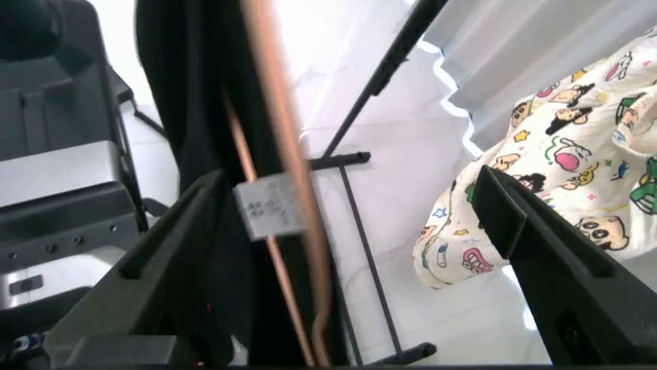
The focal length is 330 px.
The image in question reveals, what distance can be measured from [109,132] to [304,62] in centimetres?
113.9

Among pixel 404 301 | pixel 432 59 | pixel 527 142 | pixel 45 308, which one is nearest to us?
pixel 45 308

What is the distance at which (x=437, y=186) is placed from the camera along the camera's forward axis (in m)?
1.358

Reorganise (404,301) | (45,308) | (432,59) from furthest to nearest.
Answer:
(432,59) → (404,301) → (45,308)

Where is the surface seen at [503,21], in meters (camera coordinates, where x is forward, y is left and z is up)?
(1.170, -0.632, 0.580)

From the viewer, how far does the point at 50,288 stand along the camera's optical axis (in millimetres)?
332

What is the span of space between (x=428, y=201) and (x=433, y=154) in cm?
21.5

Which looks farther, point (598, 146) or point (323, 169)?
point (323, 169)

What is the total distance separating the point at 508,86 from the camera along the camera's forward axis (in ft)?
3.990

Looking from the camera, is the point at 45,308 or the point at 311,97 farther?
the point at 311,97

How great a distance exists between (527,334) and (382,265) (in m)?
0.603

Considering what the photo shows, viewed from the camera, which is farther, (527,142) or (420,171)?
(420,171)

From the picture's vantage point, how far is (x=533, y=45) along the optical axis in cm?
109.3

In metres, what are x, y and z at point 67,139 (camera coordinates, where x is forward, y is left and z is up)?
(0.358, 0.282, 0.049)

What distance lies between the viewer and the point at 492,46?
123.5cm

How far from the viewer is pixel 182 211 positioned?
0.397 ft

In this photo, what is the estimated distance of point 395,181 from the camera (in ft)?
4.347

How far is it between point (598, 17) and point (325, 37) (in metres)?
0.962

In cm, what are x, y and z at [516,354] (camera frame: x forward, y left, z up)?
(118.7, -69.2, -61.5)

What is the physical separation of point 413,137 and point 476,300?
68.6cm

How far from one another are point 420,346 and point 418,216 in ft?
1.521

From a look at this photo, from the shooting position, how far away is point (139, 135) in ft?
3.445

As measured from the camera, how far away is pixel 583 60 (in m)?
0.962
